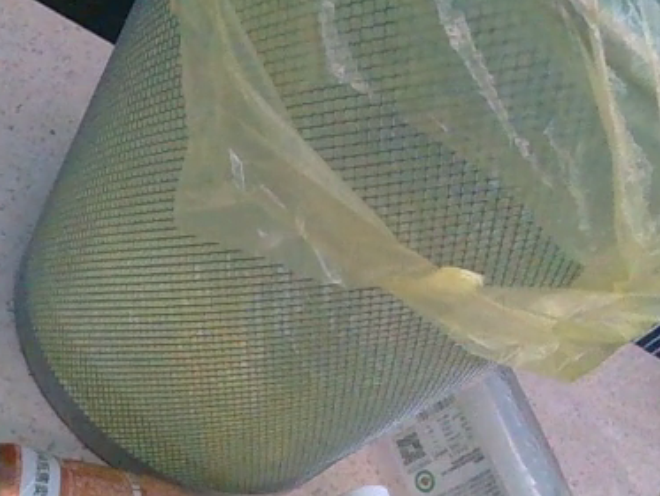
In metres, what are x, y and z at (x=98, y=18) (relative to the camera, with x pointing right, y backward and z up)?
(-0.184, -0.539, 0.182)

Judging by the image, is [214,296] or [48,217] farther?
[48,217]

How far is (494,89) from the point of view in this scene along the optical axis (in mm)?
165

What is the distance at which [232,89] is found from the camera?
17.6 centimetres

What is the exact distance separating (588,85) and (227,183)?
91 mm

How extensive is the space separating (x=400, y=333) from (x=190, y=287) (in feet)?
0.25

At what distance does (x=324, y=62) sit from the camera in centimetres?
18.6

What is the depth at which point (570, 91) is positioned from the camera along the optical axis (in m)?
0.16

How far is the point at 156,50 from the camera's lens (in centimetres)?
23.1

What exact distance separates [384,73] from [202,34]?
0.05 m

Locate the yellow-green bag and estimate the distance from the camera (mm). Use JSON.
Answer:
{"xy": [498, 96], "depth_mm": 165}

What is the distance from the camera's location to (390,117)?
0.18 m

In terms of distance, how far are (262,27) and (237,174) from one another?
0.04 metres

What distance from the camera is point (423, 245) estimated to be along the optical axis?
0.20 m

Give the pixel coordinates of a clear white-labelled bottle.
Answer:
(482, 475)

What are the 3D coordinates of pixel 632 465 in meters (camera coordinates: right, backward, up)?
(0.274, -0.630, -0.197)

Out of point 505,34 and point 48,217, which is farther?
point 48,217

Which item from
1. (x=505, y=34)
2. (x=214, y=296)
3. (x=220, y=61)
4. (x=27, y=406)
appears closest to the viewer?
(x=505, y=34)

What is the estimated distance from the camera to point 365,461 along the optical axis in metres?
0.42
